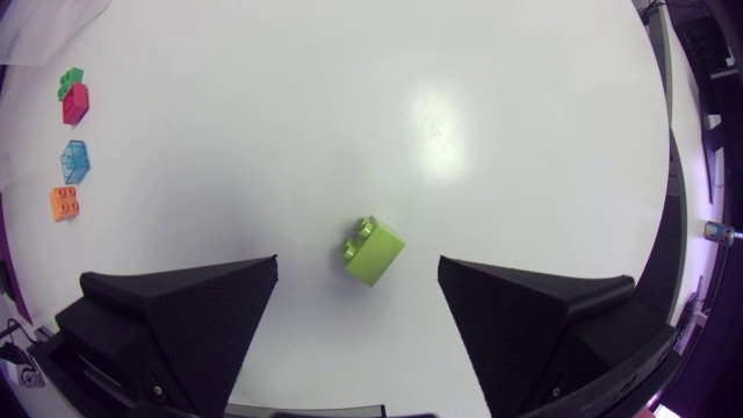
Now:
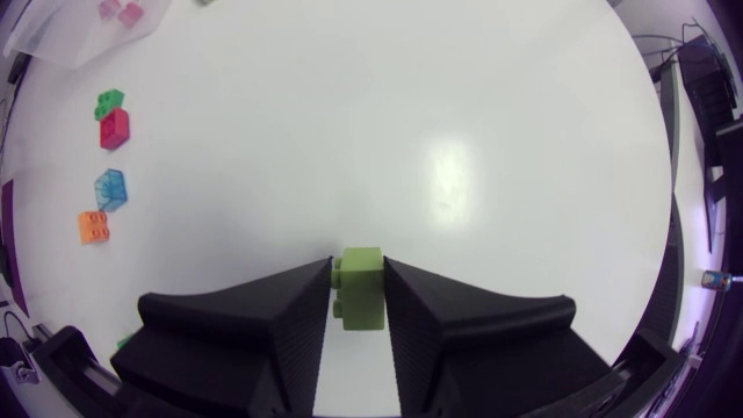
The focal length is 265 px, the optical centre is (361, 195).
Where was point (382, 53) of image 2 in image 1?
out of view
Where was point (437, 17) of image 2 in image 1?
out of view
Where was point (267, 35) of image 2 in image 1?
out of view
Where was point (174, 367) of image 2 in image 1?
on the gripper
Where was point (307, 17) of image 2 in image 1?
out of view
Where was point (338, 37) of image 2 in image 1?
out of view
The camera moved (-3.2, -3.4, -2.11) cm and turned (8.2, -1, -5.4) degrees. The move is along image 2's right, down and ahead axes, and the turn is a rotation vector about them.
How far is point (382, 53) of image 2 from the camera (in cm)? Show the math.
In image 1: out of view, so can't triangulate
Estimated depth ≈ 19.7 cm
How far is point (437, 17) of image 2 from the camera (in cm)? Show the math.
In image 1: out of view, so can't triangulate
Estimated depth ≈ 20.2 cm
